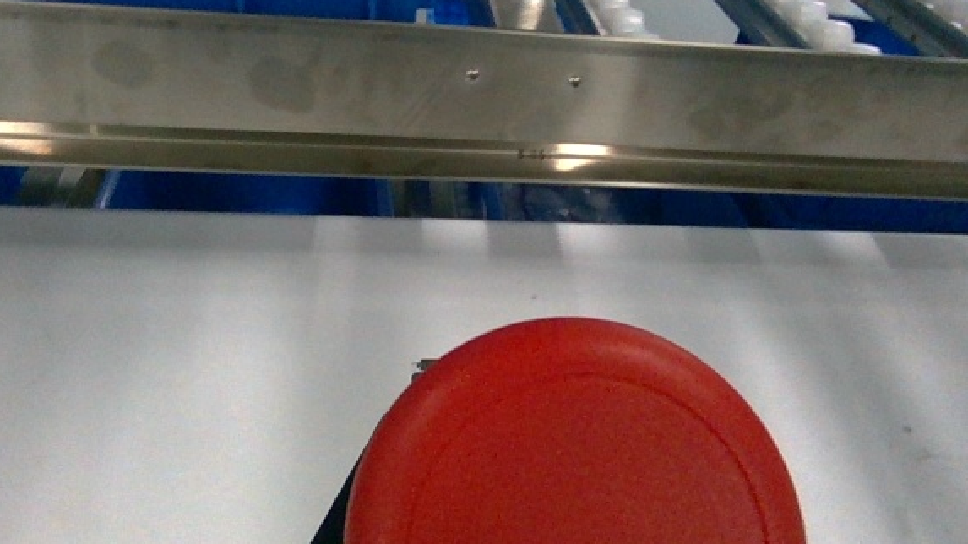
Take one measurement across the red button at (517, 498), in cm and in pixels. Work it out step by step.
Actual size ≈ 4.1 cm
Endpoints: (350, 498), (796, 498)
Size in the image = 796 - 350 = 446 px
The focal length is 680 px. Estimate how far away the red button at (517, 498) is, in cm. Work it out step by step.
Depth = focal length · actual size / size in the image = 680 · 4.1 / 446 = 6.3 cm
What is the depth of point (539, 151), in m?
0.409
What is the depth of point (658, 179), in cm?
43.3
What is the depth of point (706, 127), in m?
0.402
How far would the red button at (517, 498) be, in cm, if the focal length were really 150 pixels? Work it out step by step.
Depth = focal length · actual size / size in the image = 150 · 4.1 / 446 = 1.4 cm
